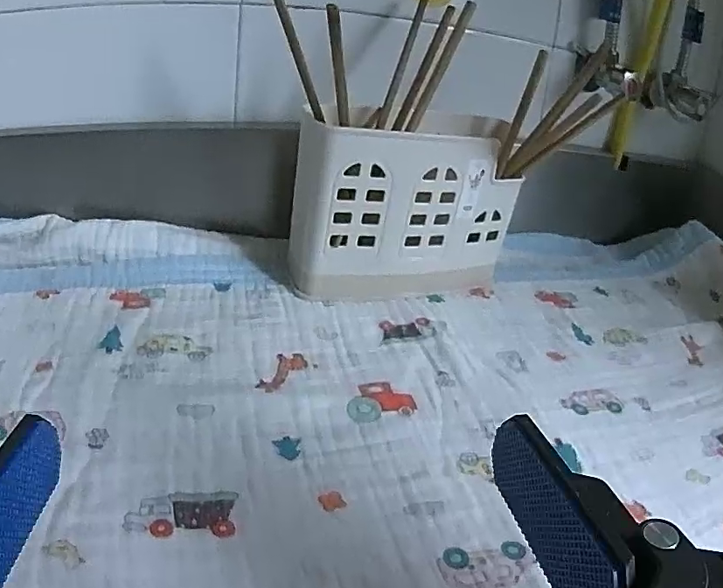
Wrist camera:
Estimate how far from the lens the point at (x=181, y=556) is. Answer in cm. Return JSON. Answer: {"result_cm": 21.9}
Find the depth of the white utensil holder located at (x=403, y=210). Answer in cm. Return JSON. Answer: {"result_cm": 40.7}
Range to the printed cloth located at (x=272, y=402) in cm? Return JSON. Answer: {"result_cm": 31.9}
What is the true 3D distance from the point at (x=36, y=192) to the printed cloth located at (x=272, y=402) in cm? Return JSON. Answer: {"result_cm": 28.7}
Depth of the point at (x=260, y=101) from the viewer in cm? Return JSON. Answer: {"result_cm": 45.0}
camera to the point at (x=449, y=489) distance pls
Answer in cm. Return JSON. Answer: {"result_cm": 28.3}
